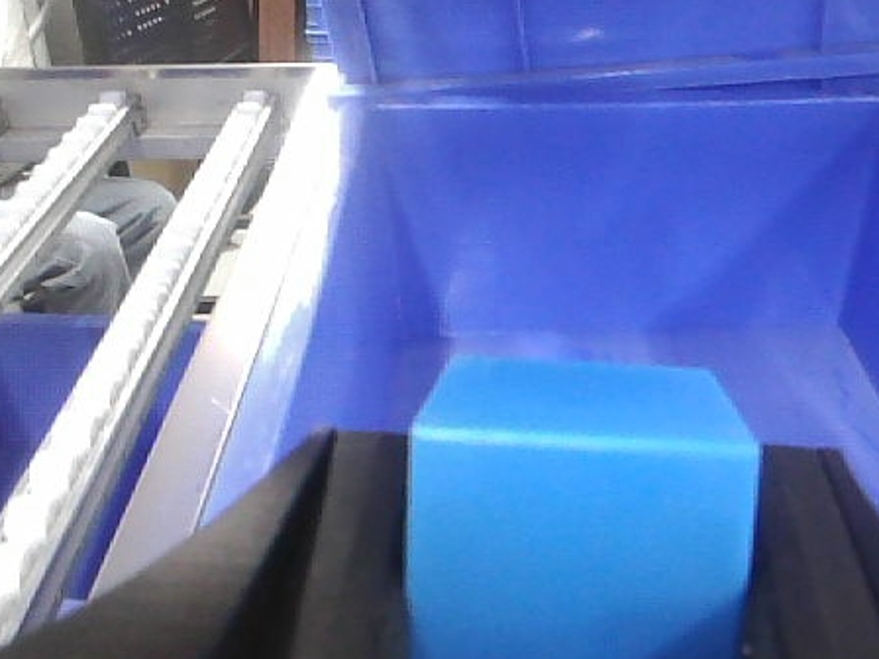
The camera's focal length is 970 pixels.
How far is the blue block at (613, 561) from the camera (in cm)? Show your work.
True span ≈ 3.4 cm
Edges: (408, 551), (749, 568)
Apparent span = √((749 - 408)² + (568 - 551)²) = 341 px
Depth = focal length · true span / apparent span = 970 · 3.4 / 341 = 9.7 cm
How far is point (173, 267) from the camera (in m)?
0.758
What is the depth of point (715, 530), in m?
0.096
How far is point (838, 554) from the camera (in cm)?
9.2
